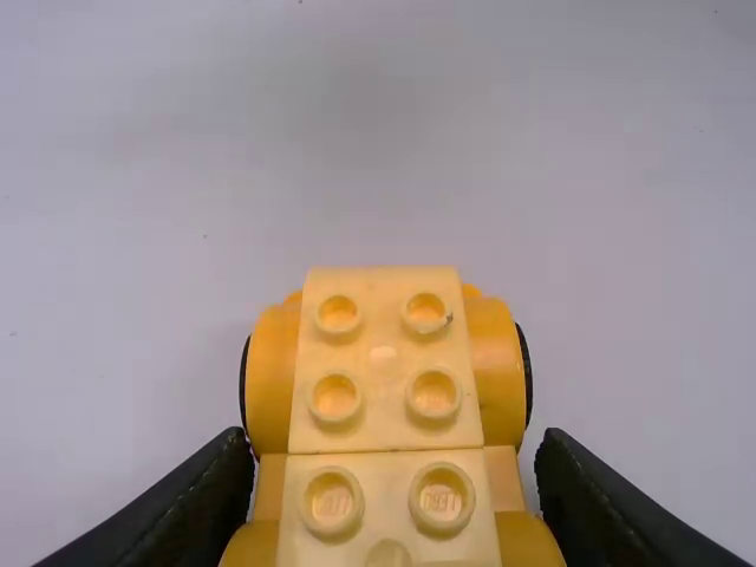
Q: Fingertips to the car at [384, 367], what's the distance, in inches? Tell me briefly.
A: The gap between the jaw tips and the car at [384, 367] is about 0.9 inches.
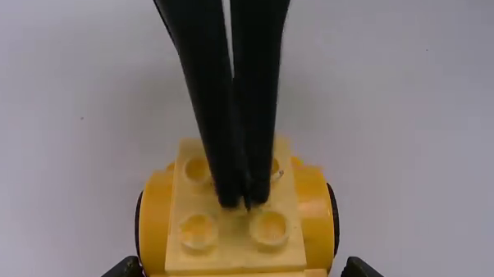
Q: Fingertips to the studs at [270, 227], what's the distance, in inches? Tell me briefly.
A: The gap between the jaw tips and the studs at [270, 227] is about 1.0 inches.
